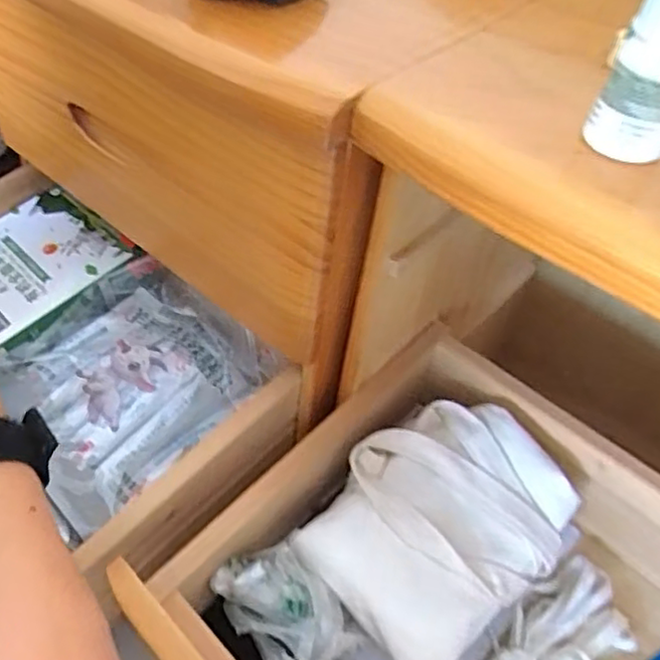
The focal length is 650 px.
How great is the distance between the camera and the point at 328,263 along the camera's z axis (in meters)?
0.393

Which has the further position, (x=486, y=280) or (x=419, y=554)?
(x=486, y=280)

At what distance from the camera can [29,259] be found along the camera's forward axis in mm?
590

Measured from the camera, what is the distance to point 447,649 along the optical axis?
41.5 cm

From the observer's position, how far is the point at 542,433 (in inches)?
19.90

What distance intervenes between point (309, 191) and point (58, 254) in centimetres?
35.3

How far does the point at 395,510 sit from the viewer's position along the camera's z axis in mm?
448

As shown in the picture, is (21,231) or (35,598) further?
(21,231)

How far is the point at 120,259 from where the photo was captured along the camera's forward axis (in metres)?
0.595

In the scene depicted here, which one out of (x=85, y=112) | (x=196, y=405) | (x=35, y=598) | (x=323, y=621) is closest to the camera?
(x=35, y=598)

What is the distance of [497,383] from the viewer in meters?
0.513

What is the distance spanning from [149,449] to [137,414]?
0.033m

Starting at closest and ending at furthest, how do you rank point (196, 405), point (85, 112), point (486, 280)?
1. point (85, 112)
2. point (196, 405)
3. point (486, 280)

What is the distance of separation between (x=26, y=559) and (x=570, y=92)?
0.304 meters

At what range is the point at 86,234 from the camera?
0.615 metres

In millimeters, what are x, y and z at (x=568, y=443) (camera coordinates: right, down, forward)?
(169, 80, 497)

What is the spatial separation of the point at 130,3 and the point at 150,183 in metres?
0.130

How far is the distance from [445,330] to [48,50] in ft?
1.218

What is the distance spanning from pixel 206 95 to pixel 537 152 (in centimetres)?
17.6

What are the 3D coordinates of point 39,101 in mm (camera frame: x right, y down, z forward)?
(-236, -186, 492)

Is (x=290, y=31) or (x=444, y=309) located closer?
(x=290, y=31)

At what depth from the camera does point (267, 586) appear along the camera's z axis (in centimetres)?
40.2

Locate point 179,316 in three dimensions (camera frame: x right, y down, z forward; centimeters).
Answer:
(-13.9, -1.3, 58.2)
